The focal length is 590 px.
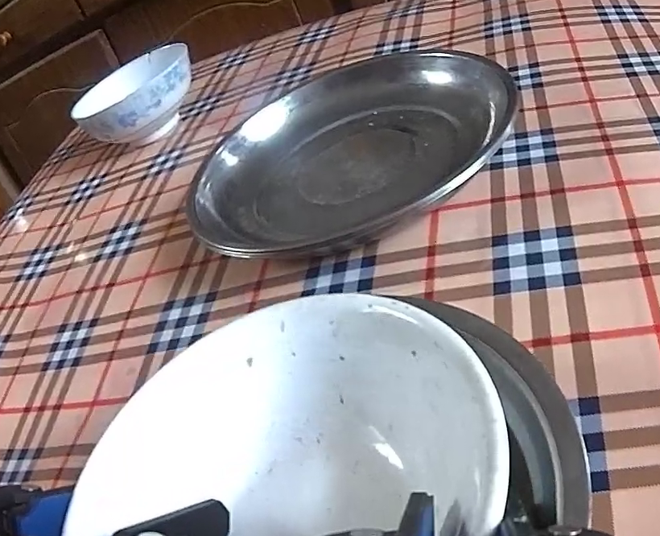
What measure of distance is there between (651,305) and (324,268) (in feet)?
0.558

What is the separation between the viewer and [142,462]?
0.637ft

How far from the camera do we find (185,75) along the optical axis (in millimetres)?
554

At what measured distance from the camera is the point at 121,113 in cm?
52.0

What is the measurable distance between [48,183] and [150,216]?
0.788ft

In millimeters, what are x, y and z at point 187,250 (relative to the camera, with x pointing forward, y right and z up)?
(404, -98, 14)

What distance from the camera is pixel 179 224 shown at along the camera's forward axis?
43.3 centimetres

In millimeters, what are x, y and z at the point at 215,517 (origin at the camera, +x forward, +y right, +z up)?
(181, -40, -78)

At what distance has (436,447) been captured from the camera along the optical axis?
16.8 centimetres

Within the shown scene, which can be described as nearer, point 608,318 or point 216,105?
point 608,318

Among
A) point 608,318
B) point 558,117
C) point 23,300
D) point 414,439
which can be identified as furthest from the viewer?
point 23,300

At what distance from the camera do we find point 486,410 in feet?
0.450

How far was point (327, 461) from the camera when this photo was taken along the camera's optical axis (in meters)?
0.198

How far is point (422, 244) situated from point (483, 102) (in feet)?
0.373

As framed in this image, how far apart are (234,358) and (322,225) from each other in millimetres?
154

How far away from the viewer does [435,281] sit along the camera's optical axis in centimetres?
28.6

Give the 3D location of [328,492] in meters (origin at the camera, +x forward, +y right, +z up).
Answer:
(0.192, -0.002, -0.074)

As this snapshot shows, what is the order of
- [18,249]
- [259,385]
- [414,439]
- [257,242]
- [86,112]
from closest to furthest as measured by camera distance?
[414,439]
[259,385]
[257,242]
[18,249]
[86,112]

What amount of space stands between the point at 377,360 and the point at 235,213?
0.715 ft

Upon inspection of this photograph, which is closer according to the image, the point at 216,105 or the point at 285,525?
the point at 285,525

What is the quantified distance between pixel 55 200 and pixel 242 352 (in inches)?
18.00

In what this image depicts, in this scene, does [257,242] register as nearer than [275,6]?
Yes

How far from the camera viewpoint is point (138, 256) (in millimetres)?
428
